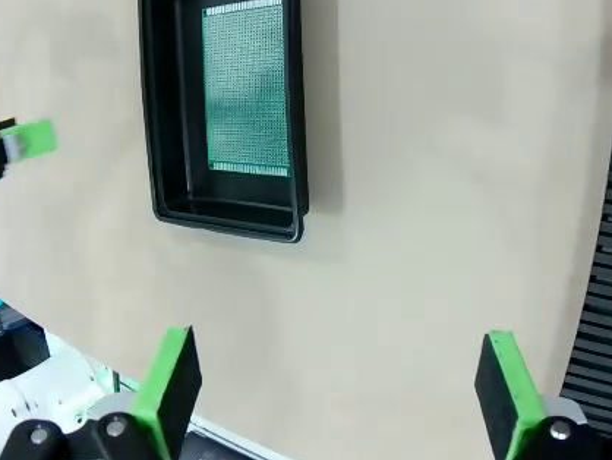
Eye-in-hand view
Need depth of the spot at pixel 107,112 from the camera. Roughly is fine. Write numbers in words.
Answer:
forty-five centimetres
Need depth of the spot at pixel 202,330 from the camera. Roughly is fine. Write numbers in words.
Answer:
forty-five centimetres
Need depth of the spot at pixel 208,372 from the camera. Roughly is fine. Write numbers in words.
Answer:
forty-six centimetres
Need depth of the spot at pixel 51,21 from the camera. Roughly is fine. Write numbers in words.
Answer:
forty-eight centimetres
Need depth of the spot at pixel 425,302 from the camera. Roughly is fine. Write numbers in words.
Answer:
thirty-one centimetres
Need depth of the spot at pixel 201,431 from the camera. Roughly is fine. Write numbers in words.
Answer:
seventy-four centimetres
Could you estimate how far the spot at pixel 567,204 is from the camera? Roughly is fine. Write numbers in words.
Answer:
twenty-five centimetres
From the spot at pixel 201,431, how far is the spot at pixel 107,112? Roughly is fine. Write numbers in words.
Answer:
fifty centimetres
